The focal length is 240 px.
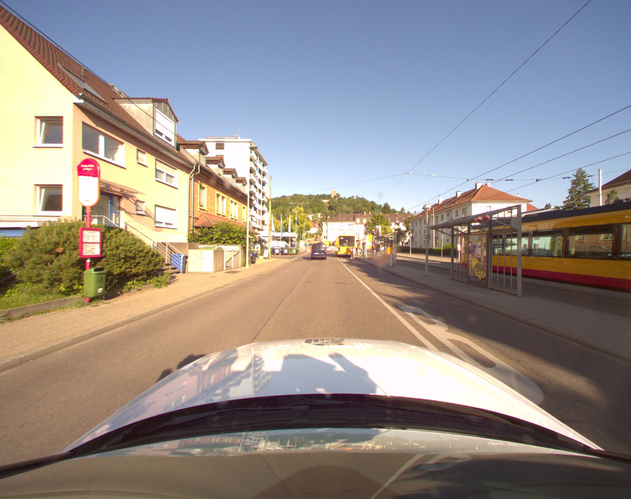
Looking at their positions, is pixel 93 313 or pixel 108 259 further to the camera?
pixel 108 259

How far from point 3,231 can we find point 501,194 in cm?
6024

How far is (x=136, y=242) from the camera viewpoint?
7804mm

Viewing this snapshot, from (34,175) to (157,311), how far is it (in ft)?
31.8

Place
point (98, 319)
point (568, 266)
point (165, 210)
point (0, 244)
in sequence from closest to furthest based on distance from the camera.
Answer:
point (98, 319) → point (0, 244) → point (568, 266) → point (165, 210)

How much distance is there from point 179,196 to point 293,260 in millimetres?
16108

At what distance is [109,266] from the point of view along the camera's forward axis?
679 centimetres

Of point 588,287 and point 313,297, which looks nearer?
point 313,297

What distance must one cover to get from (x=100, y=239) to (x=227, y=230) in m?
11.7

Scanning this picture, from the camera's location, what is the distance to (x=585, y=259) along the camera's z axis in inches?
369

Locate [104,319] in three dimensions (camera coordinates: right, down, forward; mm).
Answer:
(-4492, 1459, 5302)

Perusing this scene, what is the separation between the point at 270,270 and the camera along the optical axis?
1788cm

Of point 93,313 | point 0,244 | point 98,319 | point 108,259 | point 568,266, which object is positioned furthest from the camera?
point 568,266

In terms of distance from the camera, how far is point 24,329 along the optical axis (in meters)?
4.52

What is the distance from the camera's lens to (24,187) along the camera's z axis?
10.3 m

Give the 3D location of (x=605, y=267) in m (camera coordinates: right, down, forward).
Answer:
(10.71, 0.66, 8.68)

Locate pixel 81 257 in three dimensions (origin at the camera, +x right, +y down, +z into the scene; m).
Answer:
(-5.69, 0.18, 6.06)

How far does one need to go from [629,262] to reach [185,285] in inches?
627

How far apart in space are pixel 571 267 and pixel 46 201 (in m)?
22.5

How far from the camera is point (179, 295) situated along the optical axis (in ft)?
25.9

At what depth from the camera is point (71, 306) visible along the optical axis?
236 inches

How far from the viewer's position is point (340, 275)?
13.5 meters

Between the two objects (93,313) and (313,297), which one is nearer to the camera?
(93,313)
